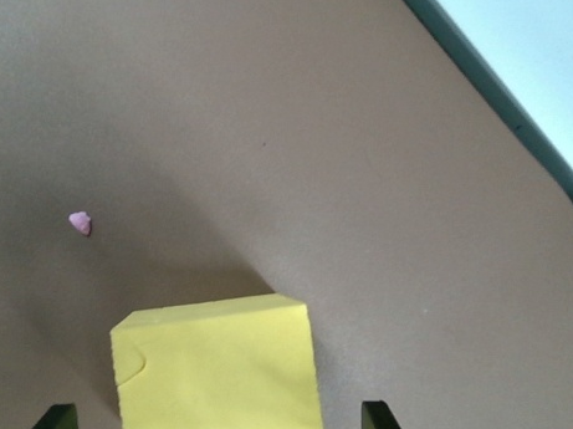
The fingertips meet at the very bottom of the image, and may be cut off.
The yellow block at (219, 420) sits one centimetre from the gripper's fingertips.
